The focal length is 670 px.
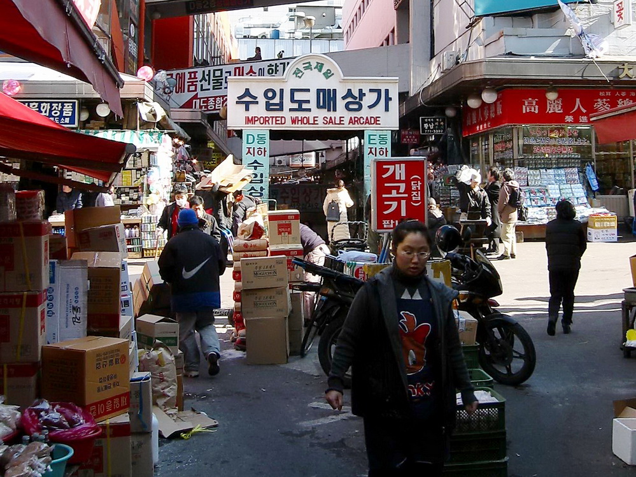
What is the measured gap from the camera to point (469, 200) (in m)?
14.4

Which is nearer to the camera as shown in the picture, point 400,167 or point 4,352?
point 4,352

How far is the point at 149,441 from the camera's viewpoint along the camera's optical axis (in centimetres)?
437

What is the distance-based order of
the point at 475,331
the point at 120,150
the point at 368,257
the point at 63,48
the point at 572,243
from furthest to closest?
the point at 572,243 → the point at 368,257 → the point at 475,331 → the point at 120,150 → the point at 63,48

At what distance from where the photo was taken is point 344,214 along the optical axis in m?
17.1

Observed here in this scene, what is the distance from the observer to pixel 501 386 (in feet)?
20.9

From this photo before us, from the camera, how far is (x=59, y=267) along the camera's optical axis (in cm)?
447

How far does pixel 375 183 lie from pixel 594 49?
48.6 feet

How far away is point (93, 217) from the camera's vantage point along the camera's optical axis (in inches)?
228

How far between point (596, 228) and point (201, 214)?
10.5 m

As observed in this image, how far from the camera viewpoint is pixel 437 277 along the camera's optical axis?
5718 mm

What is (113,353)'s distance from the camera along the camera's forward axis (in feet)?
13.7

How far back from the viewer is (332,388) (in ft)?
10.8

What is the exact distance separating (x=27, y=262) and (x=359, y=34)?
43.8 metres

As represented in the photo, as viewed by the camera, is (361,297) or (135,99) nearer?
(361,297)

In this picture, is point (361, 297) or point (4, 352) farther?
point (4, 352)

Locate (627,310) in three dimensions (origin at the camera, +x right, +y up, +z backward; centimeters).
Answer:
(338, -79, -730)

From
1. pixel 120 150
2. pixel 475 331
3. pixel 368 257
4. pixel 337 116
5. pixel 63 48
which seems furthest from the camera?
pixel 337 116

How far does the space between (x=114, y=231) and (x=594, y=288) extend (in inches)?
338

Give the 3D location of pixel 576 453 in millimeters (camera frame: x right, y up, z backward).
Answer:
(1872, -1554, -4835)

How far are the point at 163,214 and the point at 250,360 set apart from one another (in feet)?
18.5

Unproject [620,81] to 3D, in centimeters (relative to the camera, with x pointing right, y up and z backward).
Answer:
(819, 426, -1809)

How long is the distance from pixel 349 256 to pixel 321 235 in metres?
13.6
